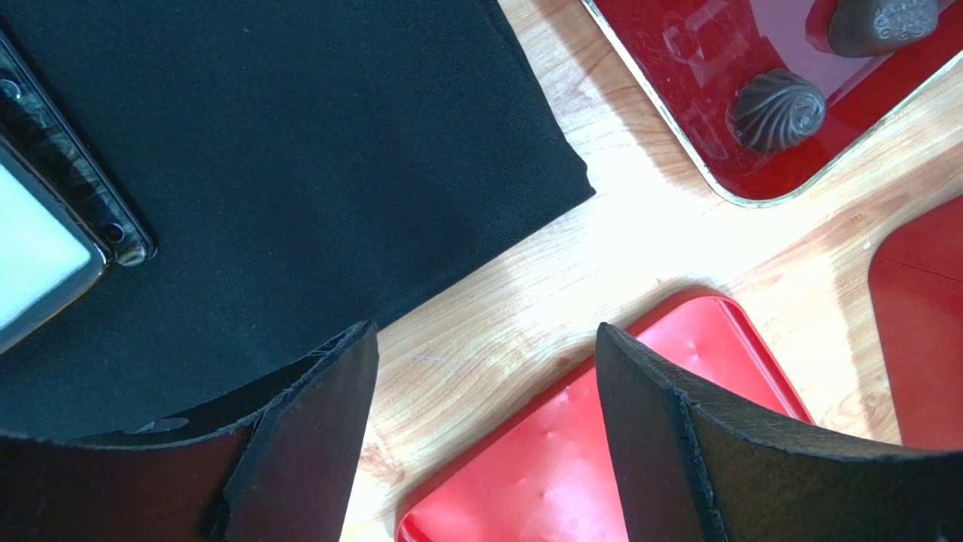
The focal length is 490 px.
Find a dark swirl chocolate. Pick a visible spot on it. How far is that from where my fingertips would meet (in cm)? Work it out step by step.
Where the fingertips would meet: pixel (485, 338), depth ~ 14.9 cm
Dark swirl chocolate: pixel (780, 108), depth ~ 16.9 cm
Forward = object depth - fingertip depth = 16.9 - 14.9 = 2.0 cm
Right of the fingertips ~ 10.3 cm
Down from the fingertips ~ -7.7 cm
Straight-line distance = sqrt(forward**2 + right**2 + down**2) = sqrt(2.0**2 + 10.3**2 + (-7.7)**2) = 13.0 cm
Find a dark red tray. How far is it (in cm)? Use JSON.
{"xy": [697, 46], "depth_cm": 17.5}
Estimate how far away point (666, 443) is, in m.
0.088
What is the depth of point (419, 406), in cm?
20.8
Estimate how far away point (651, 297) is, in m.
0.208
